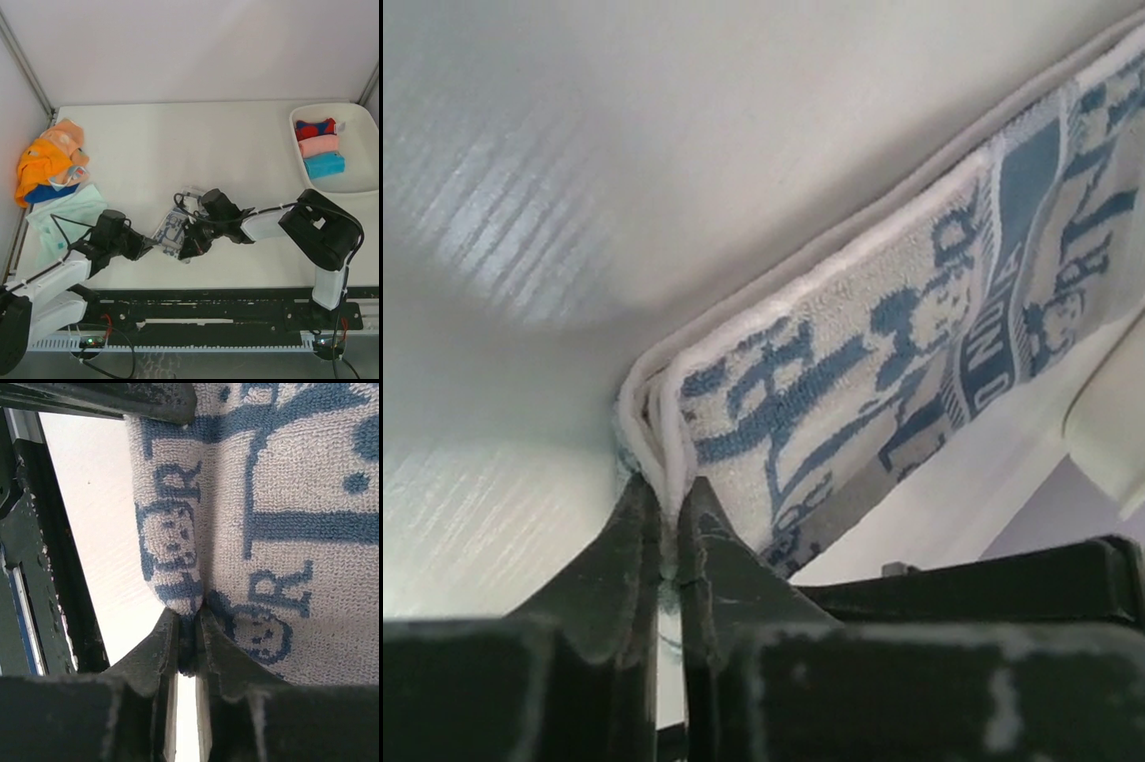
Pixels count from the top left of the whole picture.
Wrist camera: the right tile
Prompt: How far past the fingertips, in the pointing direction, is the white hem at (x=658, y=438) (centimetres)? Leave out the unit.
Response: 0.6

